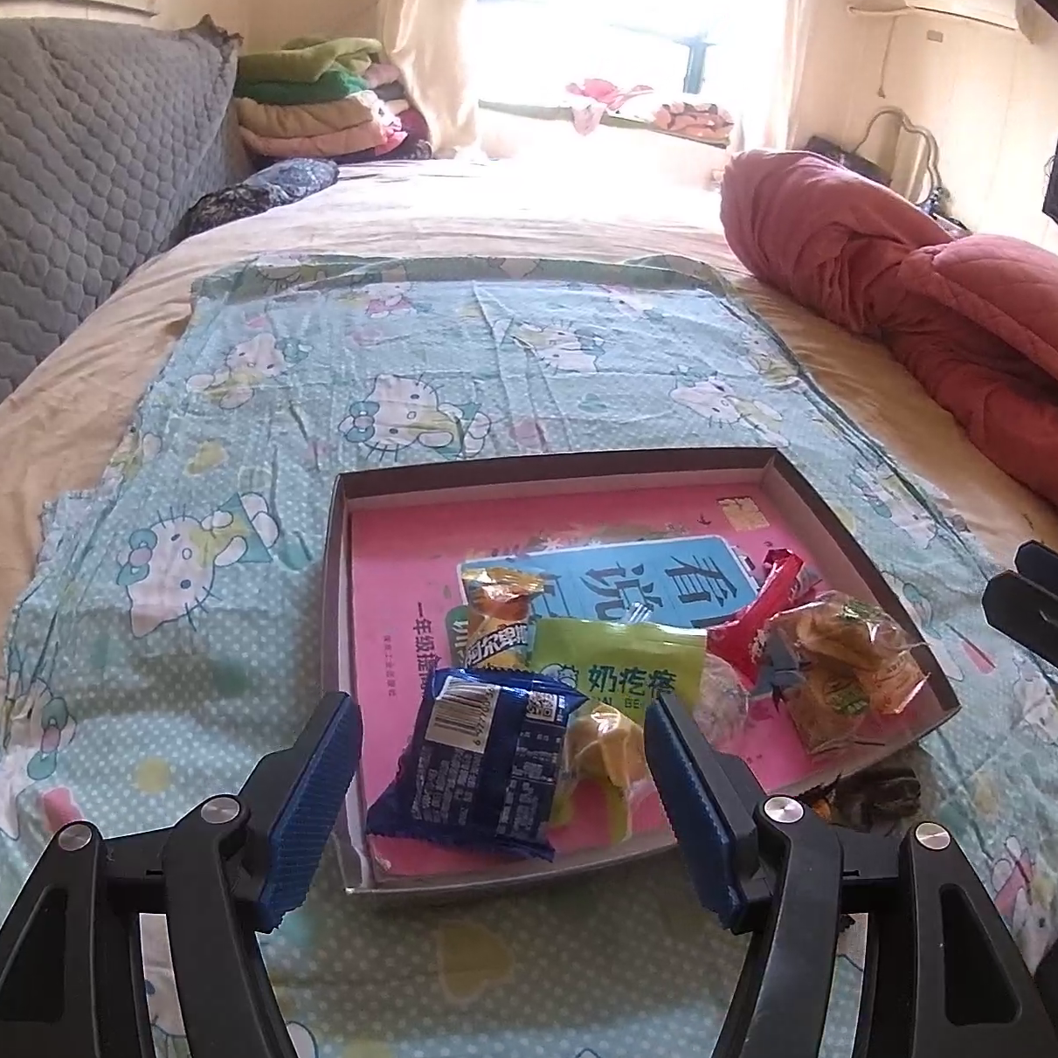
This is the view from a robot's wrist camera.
In reality, the blue foil packet is 5 centimetres wide.
In camera coordinates, the blue foil packet has a depth of 18 centimetres.
